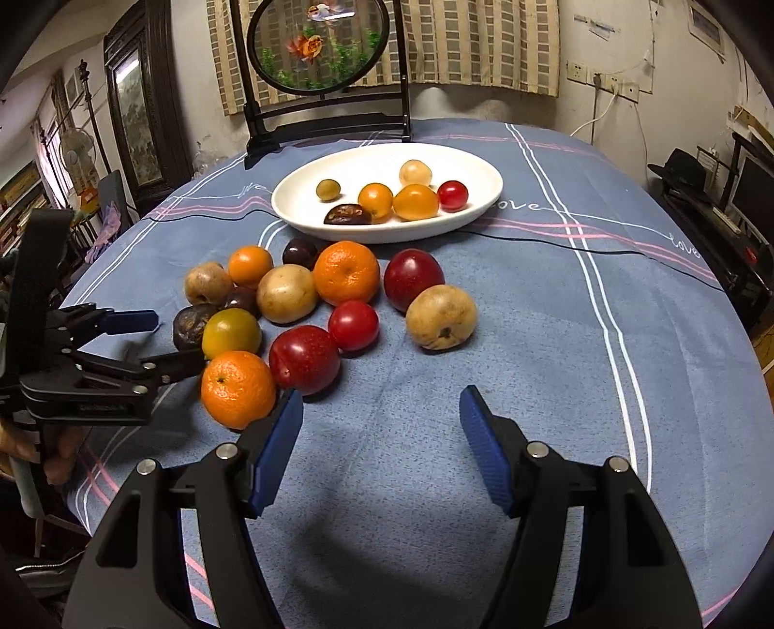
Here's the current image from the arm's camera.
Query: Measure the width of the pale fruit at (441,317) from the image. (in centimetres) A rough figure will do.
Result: 4
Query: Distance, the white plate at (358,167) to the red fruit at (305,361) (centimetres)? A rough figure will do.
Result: 33
